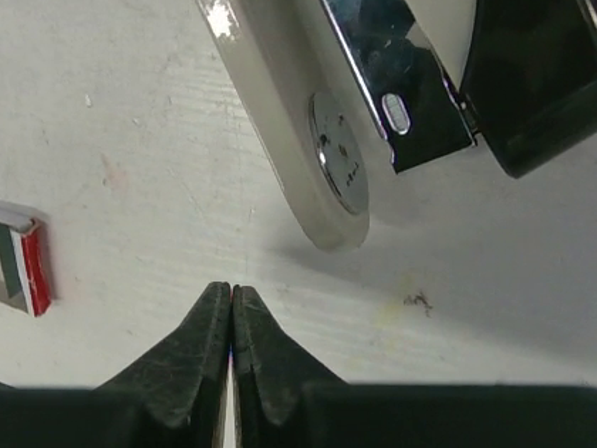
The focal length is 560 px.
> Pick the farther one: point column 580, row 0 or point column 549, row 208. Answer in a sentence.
That would be point column 549, row 208.
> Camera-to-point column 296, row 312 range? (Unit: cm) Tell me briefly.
Around 17.2 cm.
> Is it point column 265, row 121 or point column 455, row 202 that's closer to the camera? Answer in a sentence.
It looks like point column 265, row 121 is nearer.
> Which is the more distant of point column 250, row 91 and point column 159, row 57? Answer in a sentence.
Point column 159, row 57 is deeper.
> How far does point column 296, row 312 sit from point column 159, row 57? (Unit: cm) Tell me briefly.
Around 8.4 cm.
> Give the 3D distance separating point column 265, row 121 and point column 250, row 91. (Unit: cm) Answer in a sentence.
I get 0.6 cm.
